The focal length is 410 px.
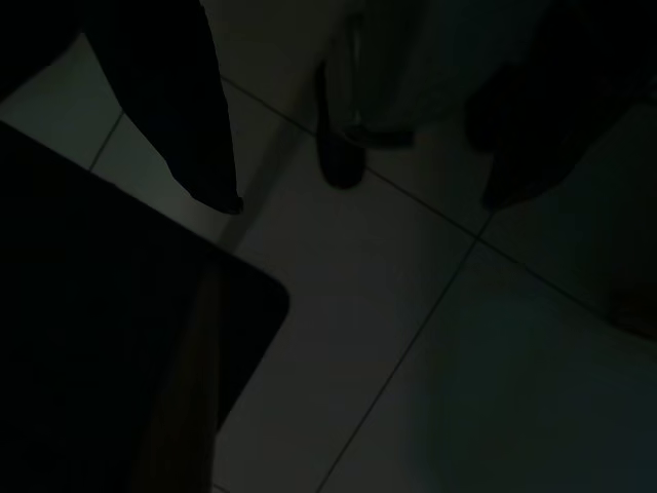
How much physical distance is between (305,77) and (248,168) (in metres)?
0.159

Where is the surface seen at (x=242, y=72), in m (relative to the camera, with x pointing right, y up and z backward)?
(-0.127, 0.268, -0.594)

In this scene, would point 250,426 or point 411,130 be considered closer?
point 411,130

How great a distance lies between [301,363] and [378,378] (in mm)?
131

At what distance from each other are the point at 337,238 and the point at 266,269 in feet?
0.398

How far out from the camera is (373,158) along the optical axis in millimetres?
620

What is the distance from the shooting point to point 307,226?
63.0 centimetres

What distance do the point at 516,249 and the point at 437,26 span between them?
1.870 ft

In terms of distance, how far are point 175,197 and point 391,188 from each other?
0.334 meters

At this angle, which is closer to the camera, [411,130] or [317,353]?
[411,130]

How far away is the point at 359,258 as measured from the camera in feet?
2.101

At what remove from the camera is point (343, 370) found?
671 millimetres

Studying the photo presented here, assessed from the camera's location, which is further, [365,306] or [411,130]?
[365,306]

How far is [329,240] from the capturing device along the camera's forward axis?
635 mm

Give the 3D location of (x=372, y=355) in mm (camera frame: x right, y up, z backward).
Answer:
(71, -167, -668)

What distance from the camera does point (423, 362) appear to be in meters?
0.670

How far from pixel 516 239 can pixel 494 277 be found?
0.229 ft

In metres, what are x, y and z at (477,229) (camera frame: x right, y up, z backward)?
(0.234, 0.039, -0.639)

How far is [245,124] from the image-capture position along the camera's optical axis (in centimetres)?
60.6

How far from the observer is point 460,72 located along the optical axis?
144 millimetres

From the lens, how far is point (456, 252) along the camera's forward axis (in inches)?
25.31
